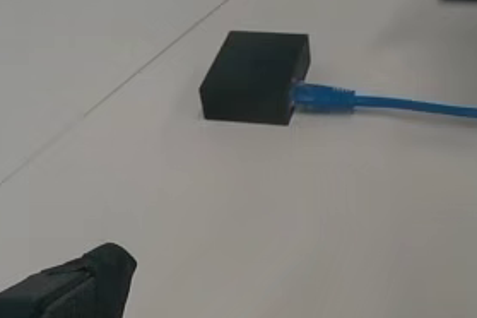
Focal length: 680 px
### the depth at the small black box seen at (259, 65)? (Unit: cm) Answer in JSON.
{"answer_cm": 32.0}

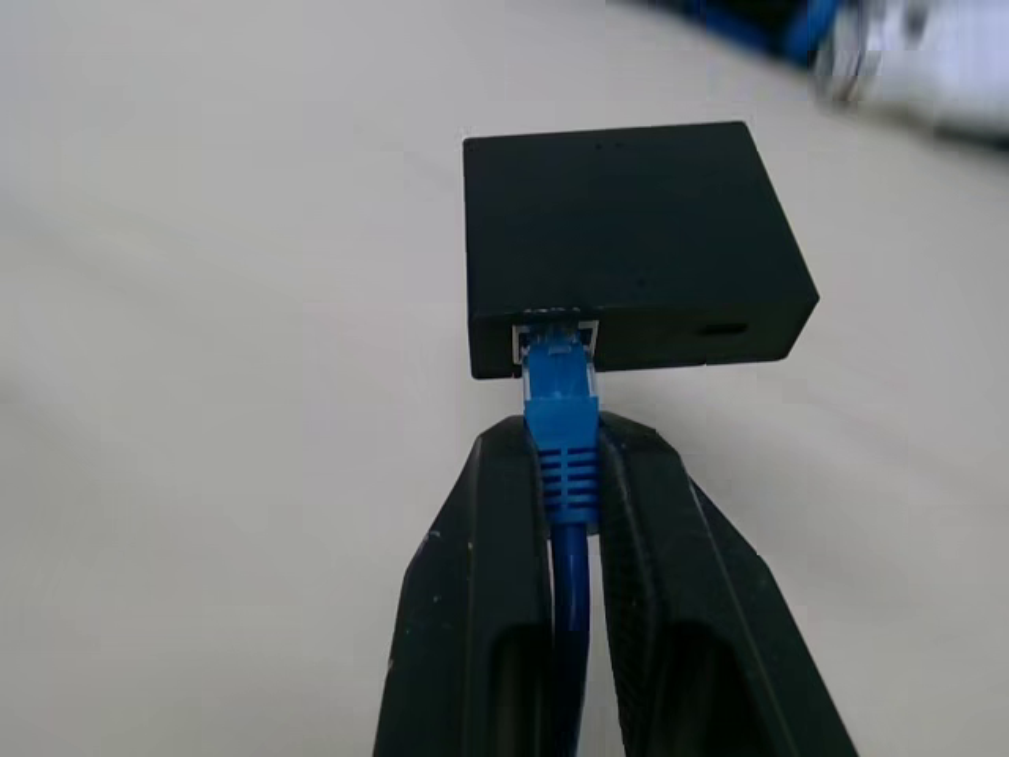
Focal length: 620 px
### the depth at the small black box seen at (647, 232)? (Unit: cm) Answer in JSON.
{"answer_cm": 10.2}

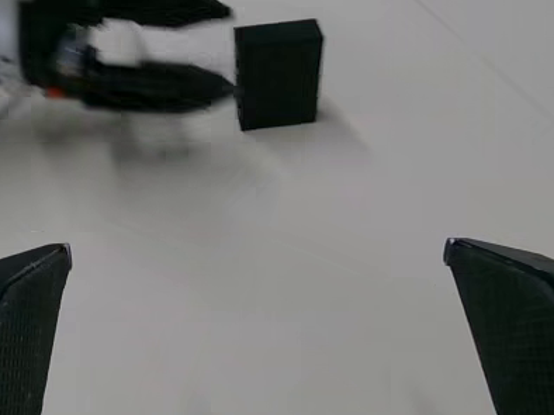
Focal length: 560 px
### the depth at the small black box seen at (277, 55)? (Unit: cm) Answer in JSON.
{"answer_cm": 27.2}

